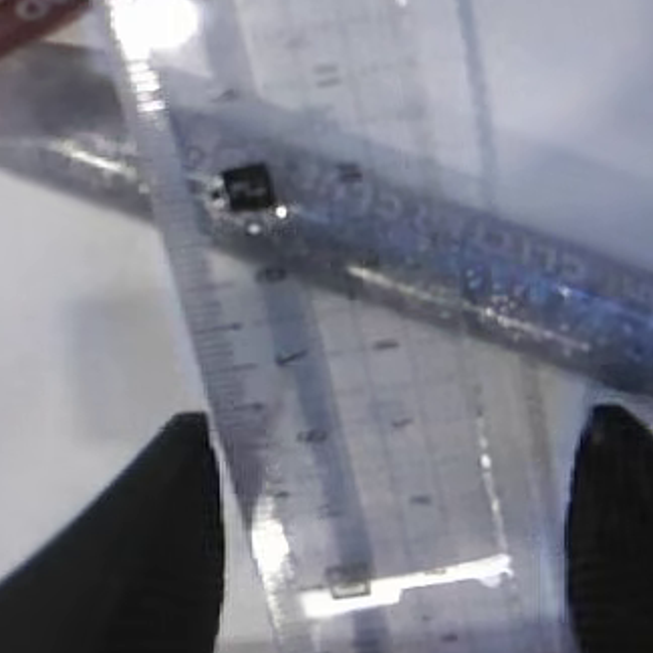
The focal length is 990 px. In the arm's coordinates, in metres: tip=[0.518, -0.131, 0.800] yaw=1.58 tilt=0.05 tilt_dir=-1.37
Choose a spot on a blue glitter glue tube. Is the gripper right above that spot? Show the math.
Blue glitter glue tube: at (557, 281)
Going straight down, the gripper lands at: (389, 437)
Gap right in the image ≈ 0.018 m
Gap up in the image ≈ 0.024 m
Image right, in the arm's axes = (cos(yaw), sin(yaw)) = (cos(1.58), sin(1.58)) = (-0.009, 1.000)
Image up, in the arm's axes = (-sin(yaw), cos(yaw)) = (-1.000, -0.009)
Move = gap right × image right + gap up × image up = 0.018 × (-0.009, 1.000) + 0.024 × (-1.000, -0.009) = (-0.024, 0.018) m
Target = tip + move = (0.518, -0.131) + (-0.024, 0.018) = (0.494, -0.113) m
Distance to move = √((-0.024)² + 0.018²) = 0.030 m
Lined up (within 0.02 m)? 0.030 ≥ 0.02, so no
